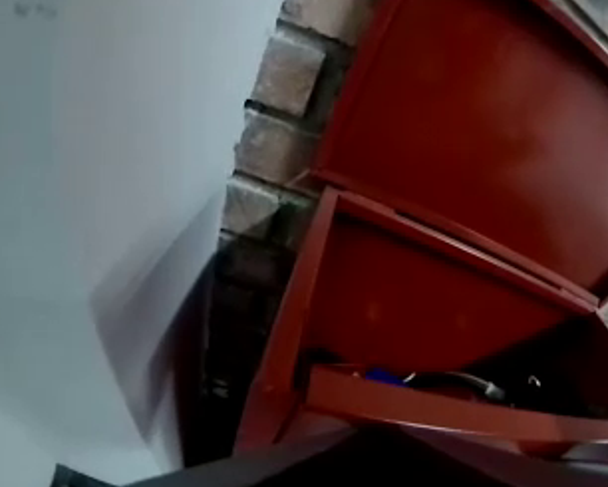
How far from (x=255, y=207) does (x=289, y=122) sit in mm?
84

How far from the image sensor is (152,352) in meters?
0.188

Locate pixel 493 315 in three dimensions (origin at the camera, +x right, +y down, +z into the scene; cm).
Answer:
(19.8, 7.3, 26.8)

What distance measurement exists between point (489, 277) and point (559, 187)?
0.347ft

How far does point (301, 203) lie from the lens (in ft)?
0.904

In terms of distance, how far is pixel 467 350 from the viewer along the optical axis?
0.301 m

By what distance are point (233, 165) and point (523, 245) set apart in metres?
0.273

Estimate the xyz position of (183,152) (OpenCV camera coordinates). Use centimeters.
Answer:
(-6.5, -4.9, 16.2)

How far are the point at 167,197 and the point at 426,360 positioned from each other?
31.3cm

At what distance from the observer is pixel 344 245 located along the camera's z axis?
25.6 cm

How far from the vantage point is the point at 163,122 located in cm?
13.1

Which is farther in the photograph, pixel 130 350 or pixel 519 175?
pixel 519 175

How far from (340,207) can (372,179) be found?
3.6cm

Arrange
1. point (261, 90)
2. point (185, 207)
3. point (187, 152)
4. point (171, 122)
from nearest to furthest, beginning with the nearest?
point (171, 122) → point (187, 152) → point (185, 207) → point (261, 90)

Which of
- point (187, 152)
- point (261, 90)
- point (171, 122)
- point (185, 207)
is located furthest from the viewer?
point (261, 90)

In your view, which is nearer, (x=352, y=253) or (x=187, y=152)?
(x=187, y=152)

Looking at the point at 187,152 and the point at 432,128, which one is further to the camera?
the point at 432,128

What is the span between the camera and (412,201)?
0.782ft

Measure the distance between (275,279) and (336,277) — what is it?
8.3 cm

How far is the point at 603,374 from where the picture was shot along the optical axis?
194 millimetres

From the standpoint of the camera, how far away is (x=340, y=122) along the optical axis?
20.9 cm

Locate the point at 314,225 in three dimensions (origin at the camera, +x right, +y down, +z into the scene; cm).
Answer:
(0.6, -1.1, 18.3)

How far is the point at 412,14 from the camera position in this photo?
17.4cm
